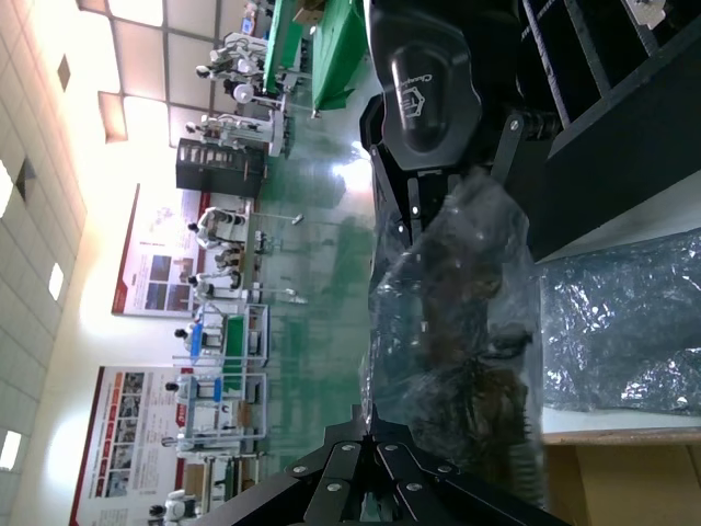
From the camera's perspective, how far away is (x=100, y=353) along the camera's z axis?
6.449 m

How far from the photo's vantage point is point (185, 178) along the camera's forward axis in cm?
729.8

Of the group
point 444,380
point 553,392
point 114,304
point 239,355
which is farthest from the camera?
point 114,304

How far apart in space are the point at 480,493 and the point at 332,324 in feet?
11.832

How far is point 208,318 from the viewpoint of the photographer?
619.1 centimetres

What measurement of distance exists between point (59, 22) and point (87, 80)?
1.032m

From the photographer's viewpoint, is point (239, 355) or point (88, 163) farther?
point (88, 163)

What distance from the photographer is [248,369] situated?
19.336ft

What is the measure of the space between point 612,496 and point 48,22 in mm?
7003

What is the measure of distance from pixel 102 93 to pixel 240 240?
345.8 centimetres

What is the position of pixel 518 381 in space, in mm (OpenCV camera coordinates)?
(69, 49, 173)

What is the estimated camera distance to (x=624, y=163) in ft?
1.244

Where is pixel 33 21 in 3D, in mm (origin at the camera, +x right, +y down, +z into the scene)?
(-3642, -2776, 4934)

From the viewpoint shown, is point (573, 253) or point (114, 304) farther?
point (114, 304)

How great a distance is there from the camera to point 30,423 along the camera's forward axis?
5.737m

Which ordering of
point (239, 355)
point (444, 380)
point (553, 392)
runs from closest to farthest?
1. point (444, 380)
2. point (553, 392)
3. point (239, 355)

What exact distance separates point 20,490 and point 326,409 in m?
4.888

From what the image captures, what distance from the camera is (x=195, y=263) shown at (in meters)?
7.325

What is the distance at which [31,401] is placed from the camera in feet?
18.789

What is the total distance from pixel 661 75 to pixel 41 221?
22.151 feet

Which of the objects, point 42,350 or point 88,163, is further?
point 88,163

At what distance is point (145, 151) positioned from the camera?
25.089 ft

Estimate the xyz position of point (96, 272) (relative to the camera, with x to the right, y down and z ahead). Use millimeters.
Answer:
(-4015, 182, 6834)
